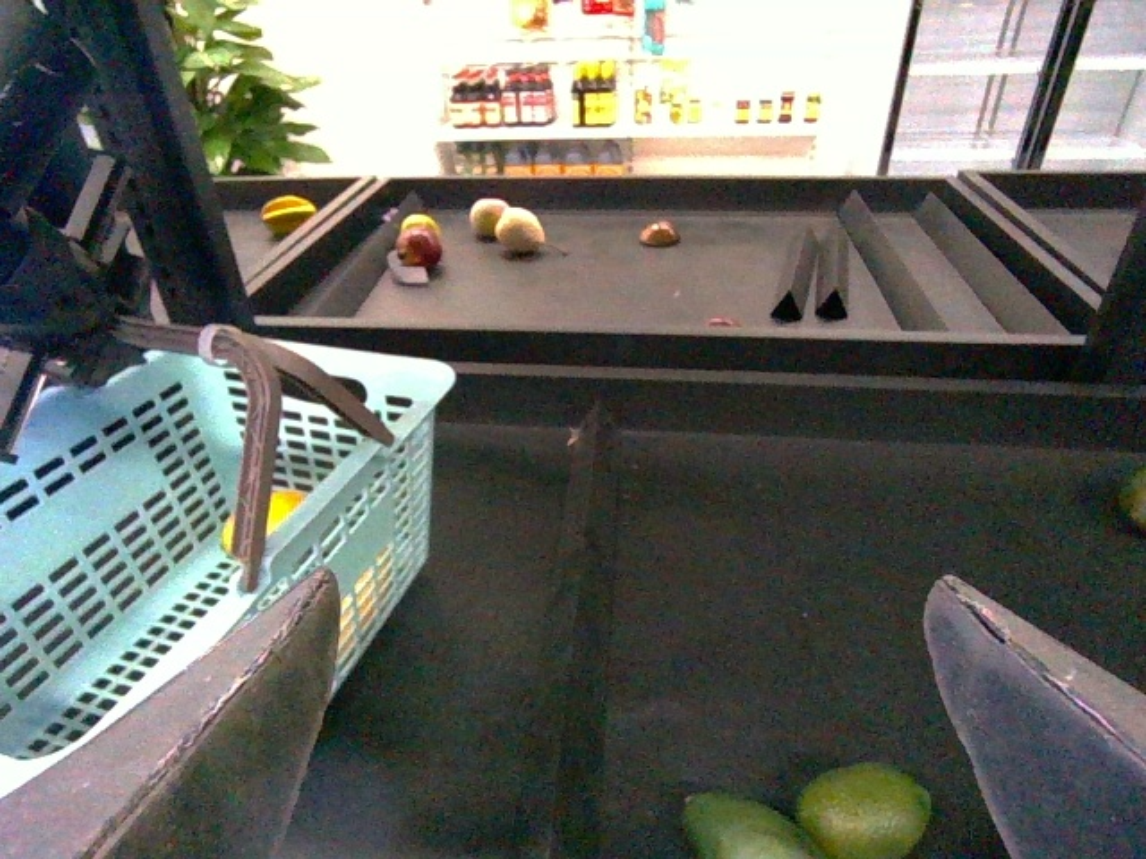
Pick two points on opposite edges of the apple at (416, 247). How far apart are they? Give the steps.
Actual size ≈ 8.5 cm
Edge pixels: (396, 247), (441, 247)
Apparent size = 441 − 396 = 45 px
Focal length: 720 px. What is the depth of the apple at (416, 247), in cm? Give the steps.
Distance from the camera = focal length × actual size ÷ apparent size = 720 × 8.5 ÷ 45 = 136.0 cm
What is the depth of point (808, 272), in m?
1.270
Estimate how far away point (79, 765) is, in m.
0.064
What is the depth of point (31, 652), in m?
0.508
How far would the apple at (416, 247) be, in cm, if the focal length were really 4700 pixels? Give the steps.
Distance from the camera = focal length × actual size ÷ apparent size = 4700 × 8.5 ÷ 45 = 887.8 cm
